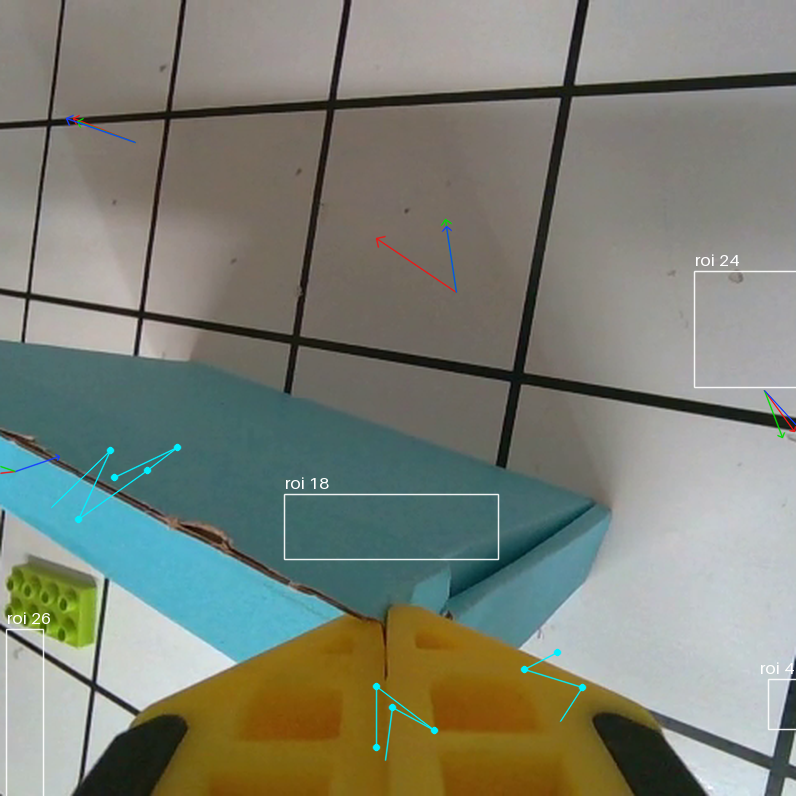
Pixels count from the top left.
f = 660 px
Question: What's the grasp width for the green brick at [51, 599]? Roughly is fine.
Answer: 37 mm

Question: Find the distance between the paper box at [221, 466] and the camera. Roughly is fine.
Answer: 142 mm

